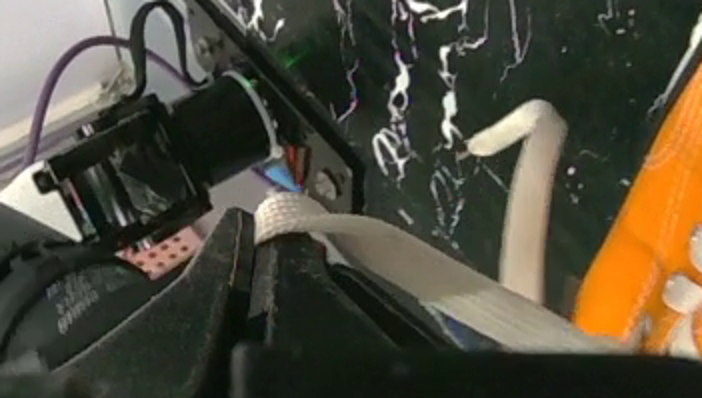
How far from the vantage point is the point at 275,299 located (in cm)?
9.9

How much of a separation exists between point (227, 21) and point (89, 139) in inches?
5.24

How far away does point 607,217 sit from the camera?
0.332 metres

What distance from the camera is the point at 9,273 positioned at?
25.2 cm

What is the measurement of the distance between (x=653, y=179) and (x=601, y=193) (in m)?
0.082

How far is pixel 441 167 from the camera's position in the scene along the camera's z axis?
0.419 m

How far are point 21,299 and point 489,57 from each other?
0.199 metres

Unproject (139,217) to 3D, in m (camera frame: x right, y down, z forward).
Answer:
(-0.123, 0.010, 0.497)

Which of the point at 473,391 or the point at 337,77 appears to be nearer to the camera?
the point at 473,391

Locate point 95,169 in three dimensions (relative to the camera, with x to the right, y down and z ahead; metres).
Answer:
(-0.146, -0.017, 0.487)

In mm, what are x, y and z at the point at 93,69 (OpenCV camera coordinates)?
(-266, -134, 872)

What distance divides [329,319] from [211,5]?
51.4 centimetres

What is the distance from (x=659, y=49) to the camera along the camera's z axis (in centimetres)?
26.8

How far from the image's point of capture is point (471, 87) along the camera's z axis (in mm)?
365

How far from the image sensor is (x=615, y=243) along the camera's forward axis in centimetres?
27.5

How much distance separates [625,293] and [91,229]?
0.318 metres

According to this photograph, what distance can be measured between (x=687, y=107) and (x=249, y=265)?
0.497 ft

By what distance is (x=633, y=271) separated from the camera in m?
0.265

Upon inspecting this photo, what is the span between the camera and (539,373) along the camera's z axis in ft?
0.114
